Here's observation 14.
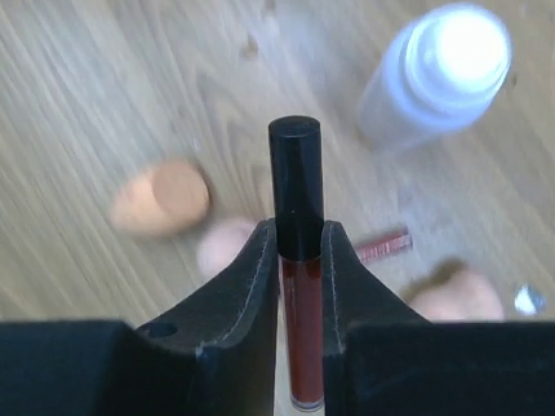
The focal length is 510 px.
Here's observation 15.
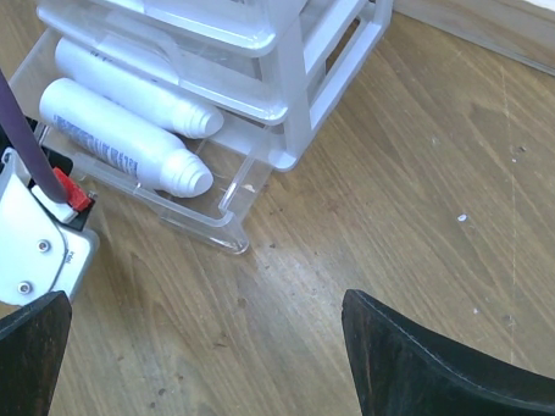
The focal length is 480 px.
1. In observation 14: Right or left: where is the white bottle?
right
